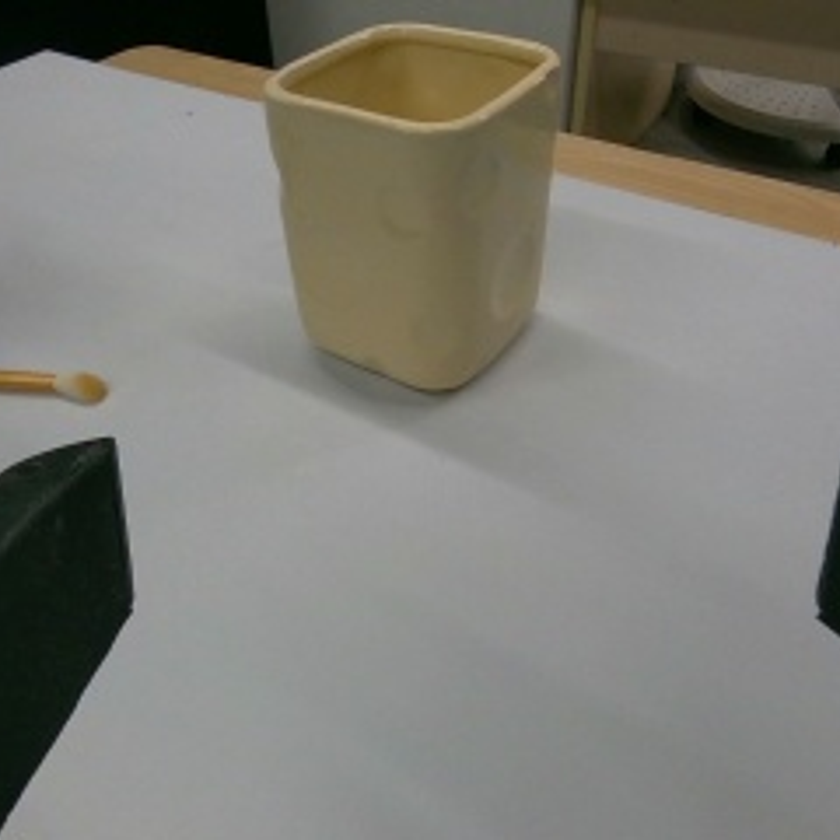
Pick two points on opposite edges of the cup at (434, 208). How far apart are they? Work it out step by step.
Real size: about 9.5 cm
Opposite edges: (282, 194), (543, 218)
Size in the image = sqrt((543 - 282)^2 + (218 - 194)^2) = 262 px
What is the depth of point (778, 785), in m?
0.187
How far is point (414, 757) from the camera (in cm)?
19.6
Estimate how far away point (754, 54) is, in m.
1.265
